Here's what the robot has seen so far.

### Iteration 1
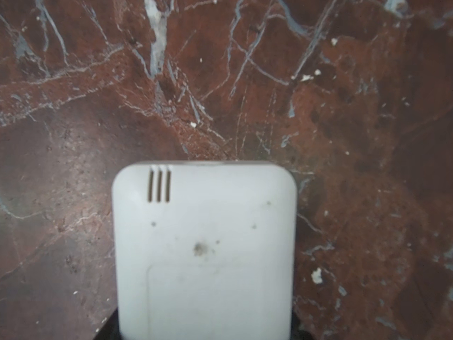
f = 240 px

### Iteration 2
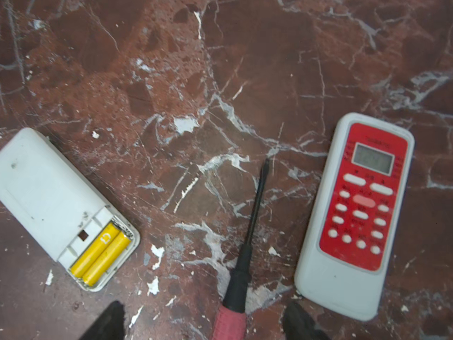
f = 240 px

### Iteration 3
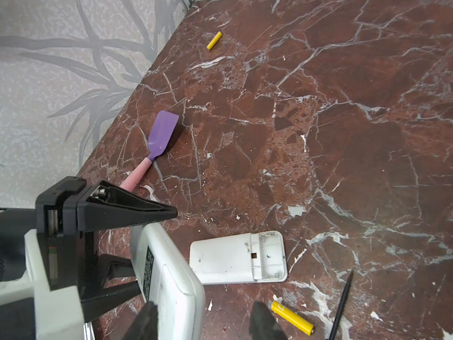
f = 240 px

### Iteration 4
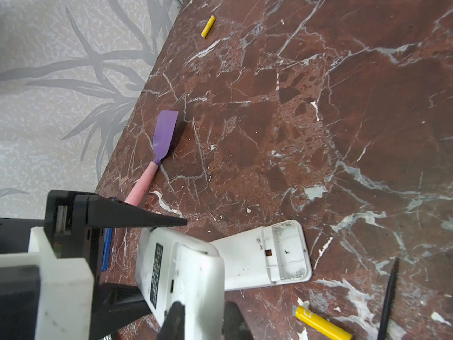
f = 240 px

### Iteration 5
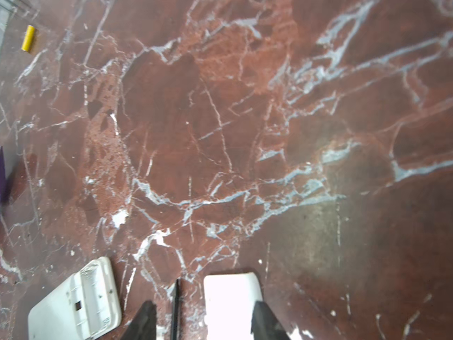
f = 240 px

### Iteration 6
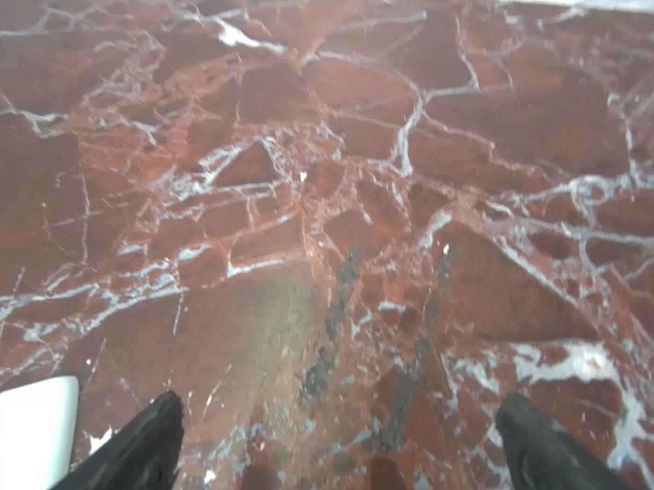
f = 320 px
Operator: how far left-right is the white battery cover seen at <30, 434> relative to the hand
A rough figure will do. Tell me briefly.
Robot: About 14 cm left, I think.
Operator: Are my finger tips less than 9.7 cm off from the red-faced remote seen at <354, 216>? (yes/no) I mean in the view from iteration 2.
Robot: No
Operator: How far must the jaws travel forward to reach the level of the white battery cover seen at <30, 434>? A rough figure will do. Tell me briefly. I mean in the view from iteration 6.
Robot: 3 cm in the pointing direction.
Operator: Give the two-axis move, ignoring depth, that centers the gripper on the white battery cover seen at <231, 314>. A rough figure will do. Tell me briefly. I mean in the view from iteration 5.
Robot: 2 cm right and 4 cm down, then it's aligned.
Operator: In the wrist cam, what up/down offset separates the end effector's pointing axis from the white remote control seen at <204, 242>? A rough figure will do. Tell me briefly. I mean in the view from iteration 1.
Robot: Should be 4 cm up.
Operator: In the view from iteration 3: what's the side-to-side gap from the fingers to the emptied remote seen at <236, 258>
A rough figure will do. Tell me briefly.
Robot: Something like 5 cm right.
